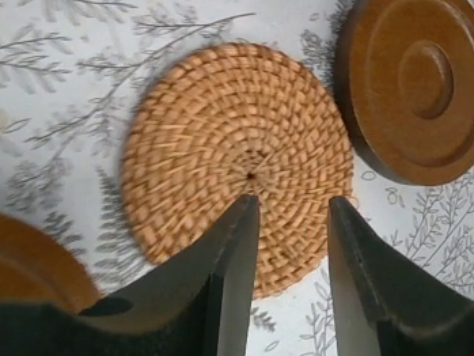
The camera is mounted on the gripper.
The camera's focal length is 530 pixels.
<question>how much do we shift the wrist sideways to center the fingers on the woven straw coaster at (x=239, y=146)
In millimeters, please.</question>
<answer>22 millimeters to the left</answer>
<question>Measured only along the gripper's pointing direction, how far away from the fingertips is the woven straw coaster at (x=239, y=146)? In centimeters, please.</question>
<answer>5.7 centimeters</answer>
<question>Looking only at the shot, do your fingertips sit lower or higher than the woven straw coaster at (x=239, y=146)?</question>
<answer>lower</answer>
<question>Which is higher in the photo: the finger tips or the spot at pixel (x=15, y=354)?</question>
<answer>the finger tips</answer>
